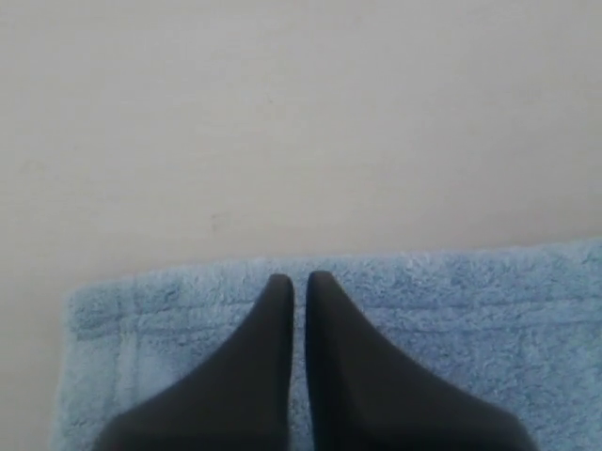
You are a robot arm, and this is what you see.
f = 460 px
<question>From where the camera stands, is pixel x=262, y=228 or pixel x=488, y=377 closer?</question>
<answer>Pixel x=488, y=377.</answer>
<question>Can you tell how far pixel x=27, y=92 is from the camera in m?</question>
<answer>Approx. 0.204 metres.</answer>
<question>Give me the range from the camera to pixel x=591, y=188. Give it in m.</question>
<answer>Approx. 0.146 metres.</answer>
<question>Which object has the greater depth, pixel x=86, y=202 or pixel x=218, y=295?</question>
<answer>Pixel x=86, y=202.</answer>
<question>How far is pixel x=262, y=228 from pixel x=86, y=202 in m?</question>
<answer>Approx. 0.074 metres.</answer>
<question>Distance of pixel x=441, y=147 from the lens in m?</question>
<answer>Approx. 0.160 metres.</answer>
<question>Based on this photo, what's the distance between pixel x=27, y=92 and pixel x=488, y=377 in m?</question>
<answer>Approx. 0.211 metres.</answer>
